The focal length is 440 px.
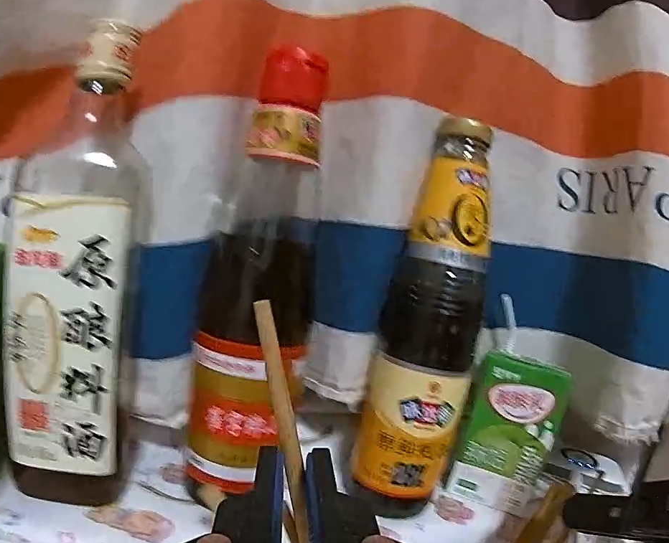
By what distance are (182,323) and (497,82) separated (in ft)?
0.837

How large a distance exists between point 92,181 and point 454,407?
0.226 m

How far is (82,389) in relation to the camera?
0.592 feet

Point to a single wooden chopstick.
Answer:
(281, 384)

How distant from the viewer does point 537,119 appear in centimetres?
29.5

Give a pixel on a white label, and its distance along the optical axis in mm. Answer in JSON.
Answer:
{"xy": [72, 326], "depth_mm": 177}

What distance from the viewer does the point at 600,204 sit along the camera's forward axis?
0.293 m

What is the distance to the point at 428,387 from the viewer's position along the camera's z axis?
0.236 meters

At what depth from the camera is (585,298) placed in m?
0.304

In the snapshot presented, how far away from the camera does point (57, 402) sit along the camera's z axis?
17.6 cm

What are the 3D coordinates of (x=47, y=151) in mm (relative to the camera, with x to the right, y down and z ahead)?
(-132, -63, 171)

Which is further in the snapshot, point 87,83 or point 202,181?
point 202,181

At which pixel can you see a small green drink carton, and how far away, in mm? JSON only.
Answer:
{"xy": [510, 427], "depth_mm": 274}

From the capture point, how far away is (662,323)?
23.6 cm

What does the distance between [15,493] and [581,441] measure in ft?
1.630

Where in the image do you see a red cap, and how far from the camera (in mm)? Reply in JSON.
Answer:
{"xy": [294, 78], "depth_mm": 217}

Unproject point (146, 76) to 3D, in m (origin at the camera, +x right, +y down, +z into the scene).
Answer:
(-0.101, -0.115, 0.216)

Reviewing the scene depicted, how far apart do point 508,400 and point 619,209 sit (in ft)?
0.527

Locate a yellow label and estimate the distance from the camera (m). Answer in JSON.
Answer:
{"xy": [414, 430], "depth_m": 0.238}

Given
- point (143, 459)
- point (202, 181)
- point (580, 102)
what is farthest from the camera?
point (580, 102)

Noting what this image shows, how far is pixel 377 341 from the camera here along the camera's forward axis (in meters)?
0.264

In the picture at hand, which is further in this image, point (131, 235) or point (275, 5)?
point (275, 5)
